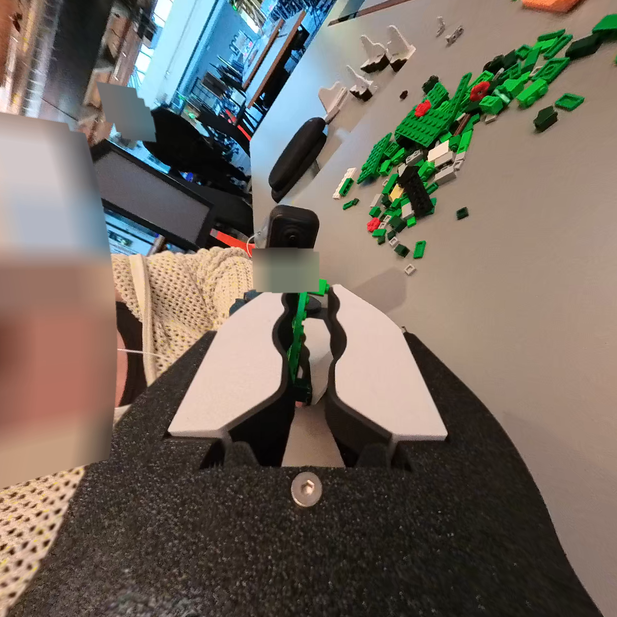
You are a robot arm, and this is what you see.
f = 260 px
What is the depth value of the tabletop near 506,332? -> The tabletop near 506,332 appears at a camera distance of 161 millimeters.
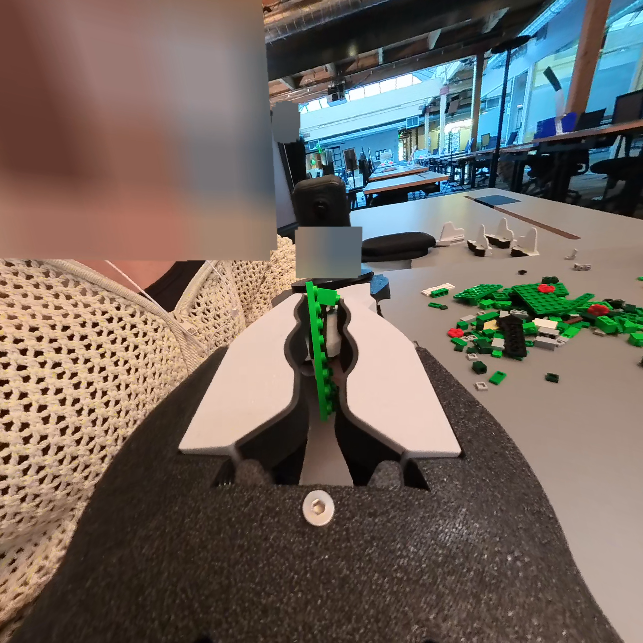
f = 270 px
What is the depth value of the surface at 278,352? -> The surface at 278,352 appears at a camera distance of 91 millimeters.
